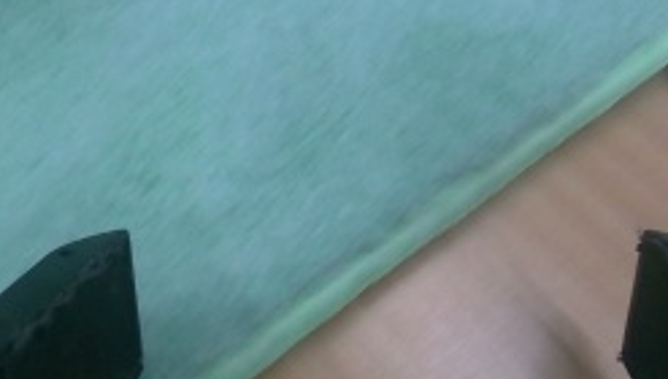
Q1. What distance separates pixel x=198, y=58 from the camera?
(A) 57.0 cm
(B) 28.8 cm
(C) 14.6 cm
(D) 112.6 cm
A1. C

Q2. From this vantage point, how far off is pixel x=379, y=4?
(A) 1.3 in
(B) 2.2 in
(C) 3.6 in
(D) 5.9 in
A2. D

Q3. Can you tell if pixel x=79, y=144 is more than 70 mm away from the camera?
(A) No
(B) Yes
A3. B

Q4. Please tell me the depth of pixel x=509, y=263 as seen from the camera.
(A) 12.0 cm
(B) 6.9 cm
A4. A

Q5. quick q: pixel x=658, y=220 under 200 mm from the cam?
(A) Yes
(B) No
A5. A

